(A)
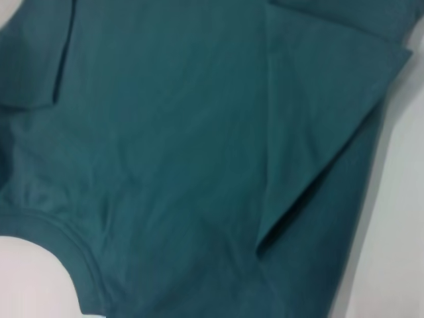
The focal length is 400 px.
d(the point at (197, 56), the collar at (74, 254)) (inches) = 7.6
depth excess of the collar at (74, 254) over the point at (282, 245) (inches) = 3.7
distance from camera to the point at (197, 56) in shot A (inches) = 12.8
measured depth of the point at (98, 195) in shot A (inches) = 13.4
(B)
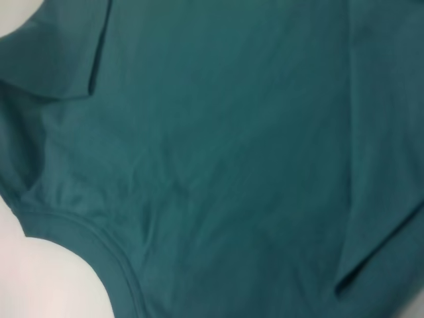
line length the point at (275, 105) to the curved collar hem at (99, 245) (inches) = 6.8
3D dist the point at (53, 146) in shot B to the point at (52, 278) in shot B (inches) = 4.9
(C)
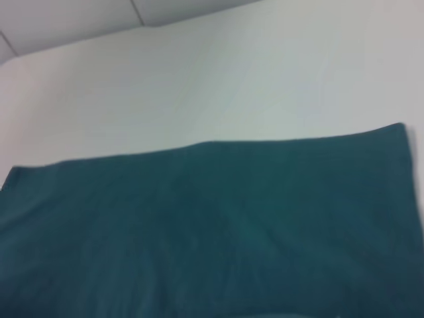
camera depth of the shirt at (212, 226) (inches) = 15.5
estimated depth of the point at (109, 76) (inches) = 28.8
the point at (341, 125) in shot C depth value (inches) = 17.2
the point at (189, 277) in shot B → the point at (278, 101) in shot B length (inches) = 4.9
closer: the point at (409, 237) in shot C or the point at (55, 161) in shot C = point at (409, 237) in shot C
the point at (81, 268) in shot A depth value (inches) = 12.9
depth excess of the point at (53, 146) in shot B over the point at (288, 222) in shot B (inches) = 6.1
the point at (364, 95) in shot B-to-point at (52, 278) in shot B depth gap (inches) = 4.5
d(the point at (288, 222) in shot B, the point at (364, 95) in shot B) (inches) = 3.2
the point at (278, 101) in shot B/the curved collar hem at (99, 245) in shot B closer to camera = point at (278, 101) in shot B
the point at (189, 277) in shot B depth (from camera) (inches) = 10.0
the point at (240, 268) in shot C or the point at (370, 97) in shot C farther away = point at (370, 97) in shot C
